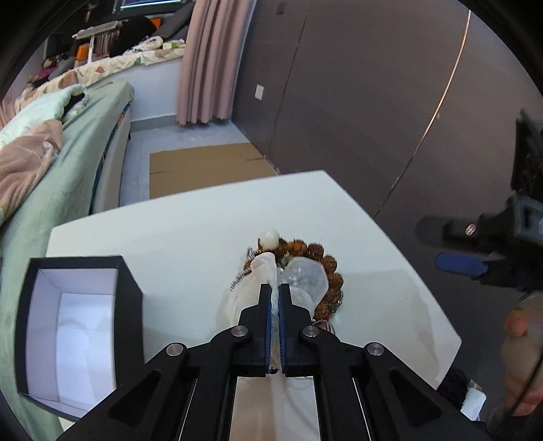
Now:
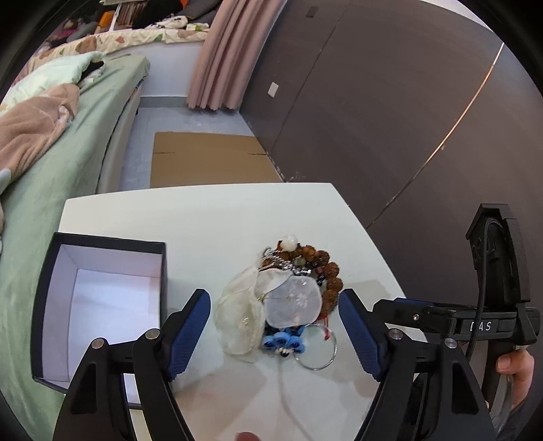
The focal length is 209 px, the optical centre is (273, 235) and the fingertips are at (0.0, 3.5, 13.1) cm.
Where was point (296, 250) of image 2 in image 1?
[280, 247]
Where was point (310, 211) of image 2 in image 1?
[301, 203]
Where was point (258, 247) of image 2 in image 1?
[242, 252]
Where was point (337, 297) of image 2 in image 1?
[338, 296]
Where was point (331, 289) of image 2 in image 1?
[329, 287]
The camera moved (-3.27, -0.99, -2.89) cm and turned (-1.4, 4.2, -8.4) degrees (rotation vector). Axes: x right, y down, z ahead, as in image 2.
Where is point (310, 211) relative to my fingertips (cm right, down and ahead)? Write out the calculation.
Match in image 1: (301, 203)
Lens distortion: small
With the camera's turn undone = (301, 203) rotated by (1.4, -4.2, 8.4) degrees = (290, 201)
Disparity in x = 290 − 310 = -20 px
Pixels from centre = 290 − 273 = 17 px
Depth = (focal length × move right − pixels from centre × move ahead) ÷ disparity = (209 × (-3.27) − 17 × (-2.89)) ÷ (-20) = (-683.43 − (-49.13)) ÷ (-20) = -634.3 ÷ (-20) = 31.7 cm
Right of the camera = (x − centre x) × depth ÷ focal length = (310 − 273) × 31.7 ÷ 209 = 5.6 cm
Down from the camera = (y − centre y) × depth ÷ focal length = (211 − 235) × 31.7 ÷ 209 = -3.6 cm
Offset = (right, down, depth) − fingertips = (5.6, -3.6, 31.7) − (0.0, 3.5, 13.1) = (5.6, -7.1, 18.6) cm
Between the fingers? no
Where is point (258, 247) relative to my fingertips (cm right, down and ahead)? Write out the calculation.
Match in image 1: (242, 252)
Lens distortion: small
With the camera's turn undone = (242, 252) rotated by (1.4, -4.2, 8.4) degrees = (224, 241)
Disparity in x = 224 − 258 = -34 px
Pixels from centre = 224 − 273 = -49 px
Depth = (focal length × move right − pixels from centre × move ahead) ÷ disparity = (209 × (-3.27) − (-49) × (-2.89)) ÷ (-34) = (-683.43 − 141.61) ÷ (-34) = -825.04 ÷ (-34) = 24.3 cm
Right of the camera = (x − centre x) × depth ÷ focal length = (258 − 273) × 24.3 ÷ 209 = -1.7 cm
Down from the camera = (y − centre y) × depth ÷ focal length = (247 − 235) × 24.3 ÷ 209 = 1.4 cm
Offset = (right, down, depth) − fingertips = (-1.7, 1.4, 24.3) − (0.0, 3.5, 13.1) = (-1.7, -2.1, 11.2) cm
Between the fingers? no
